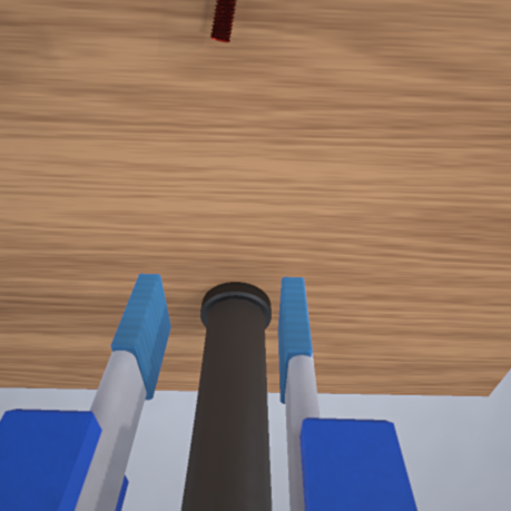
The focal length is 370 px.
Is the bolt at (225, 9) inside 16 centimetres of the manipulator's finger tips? No.
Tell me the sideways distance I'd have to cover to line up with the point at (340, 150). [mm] Right by 83 millimetres.
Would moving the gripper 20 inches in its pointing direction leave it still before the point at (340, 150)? No.
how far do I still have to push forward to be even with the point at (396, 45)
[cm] 25.8 centimetres.
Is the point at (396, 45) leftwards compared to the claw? No.
